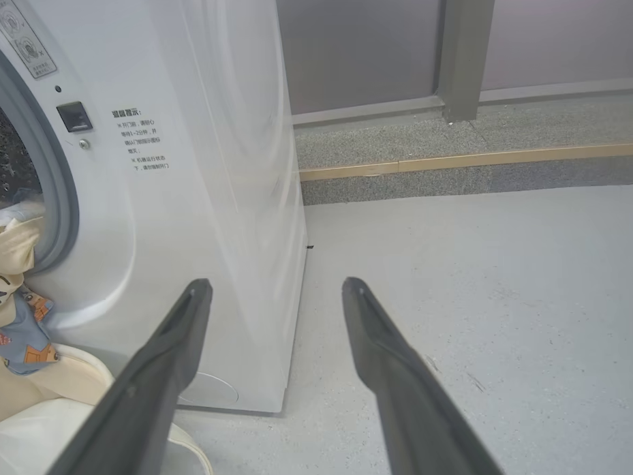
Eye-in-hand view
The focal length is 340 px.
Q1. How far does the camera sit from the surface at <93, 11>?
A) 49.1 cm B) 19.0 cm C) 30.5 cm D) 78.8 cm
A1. B

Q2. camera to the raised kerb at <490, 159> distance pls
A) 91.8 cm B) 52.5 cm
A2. A

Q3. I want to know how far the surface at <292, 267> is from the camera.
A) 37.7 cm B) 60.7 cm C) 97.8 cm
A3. B

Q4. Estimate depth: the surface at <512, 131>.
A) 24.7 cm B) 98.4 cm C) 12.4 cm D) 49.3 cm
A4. B

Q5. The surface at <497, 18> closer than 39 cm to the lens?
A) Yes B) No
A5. B

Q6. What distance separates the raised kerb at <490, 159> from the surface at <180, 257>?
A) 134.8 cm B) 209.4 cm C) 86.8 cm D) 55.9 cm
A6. C

